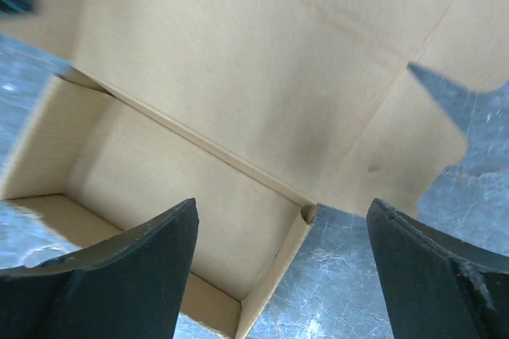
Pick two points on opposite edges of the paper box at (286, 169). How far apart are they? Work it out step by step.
Real size ~ 25.5 cm
Endpoints: (6, 169), (442, 169)
Size in pixels = 442 - 6 = 436 px
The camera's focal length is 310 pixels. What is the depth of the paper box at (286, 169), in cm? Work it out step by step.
Distance = focal length * real size / size in pixels = 310 * 25.5 / 436 = 18.1 cm
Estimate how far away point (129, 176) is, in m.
0.243
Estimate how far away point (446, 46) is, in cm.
14.0
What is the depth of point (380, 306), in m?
0.225
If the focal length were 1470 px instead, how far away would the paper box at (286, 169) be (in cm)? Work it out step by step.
Distance = focal length * real size / size in pixels = 1470 * 25.5 / 436 = 86.0 cm
